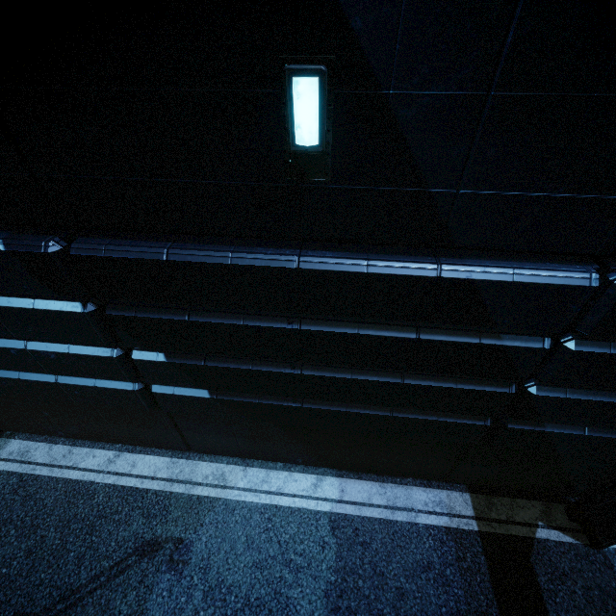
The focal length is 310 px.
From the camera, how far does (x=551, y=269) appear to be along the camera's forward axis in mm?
3178

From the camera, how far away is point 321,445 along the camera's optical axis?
6551mm

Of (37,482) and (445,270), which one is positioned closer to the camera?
(445,270)

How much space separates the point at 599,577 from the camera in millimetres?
5871

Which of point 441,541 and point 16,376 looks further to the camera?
point 441,541

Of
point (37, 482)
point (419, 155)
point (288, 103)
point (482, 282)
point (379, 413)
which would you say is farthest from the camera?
point (37, 482)

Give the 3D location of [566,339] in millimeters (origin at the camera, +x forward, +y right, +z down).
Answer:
(3781, 3173, 384)

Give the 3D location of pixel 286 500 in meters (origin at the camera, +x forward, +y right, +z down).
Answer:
(6.84, -0.48, 4.29)

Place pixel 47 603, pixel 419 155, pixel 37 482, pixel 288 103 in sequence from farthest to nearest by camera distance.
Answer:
pixel 37 482
pixel 47 603
pixel 419 155
pixel 288 103

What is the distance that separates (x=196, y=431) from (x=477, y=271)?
250 inches

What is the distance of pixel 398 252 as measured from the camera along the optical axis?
11.2 ft

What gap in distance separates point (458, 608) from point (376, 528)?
5.74ft

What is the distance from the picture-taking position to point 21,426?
25.3 feet

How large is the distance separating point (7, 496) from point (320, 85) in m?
10.2

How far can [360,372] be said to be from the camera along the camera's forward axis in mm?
4547

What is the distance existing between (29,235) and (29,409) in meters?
5.42

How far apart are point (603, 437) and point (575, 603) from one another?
11.2ft

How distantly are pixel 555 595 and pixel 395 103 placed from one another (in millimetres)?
8569

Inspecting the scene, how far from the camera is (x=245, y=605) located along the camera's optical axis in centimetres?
559

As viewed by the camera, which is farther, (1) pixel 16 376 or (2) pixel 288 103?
(1) pixel 16 376

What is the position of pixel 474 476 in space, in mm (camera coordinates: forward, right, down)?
(6746, 3637, 3700)

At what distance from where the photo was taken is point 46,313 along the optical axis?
4344 mm

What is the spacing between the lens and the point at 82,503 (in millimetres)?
6812
